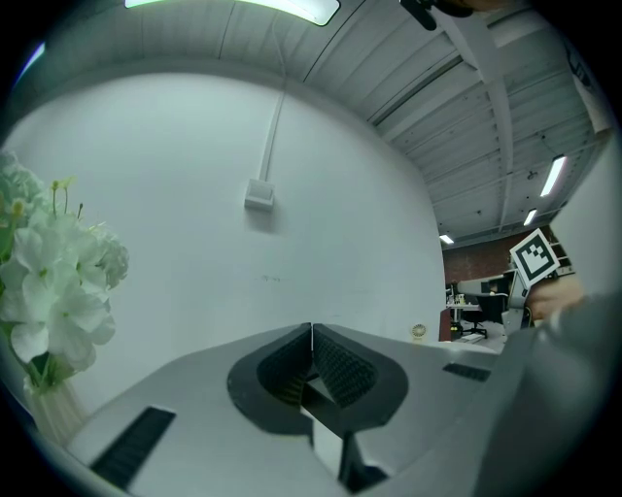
From the lens, the surface at (356, 346) is about 7.3 centimeters away.
Relative to the camera, the surface at (407, 150) sits at a depth of 148.0 centimeters.
Straight-line distance, the surface at (313, 165) to the surface at (230, 317): 69.6 centimeters.
Measured from the camera, the surface at (402, 227) is 94.7 centimeters away.
From the viewpoint of this photo, the surface at (230, 317) is 36.9 centimeters away.
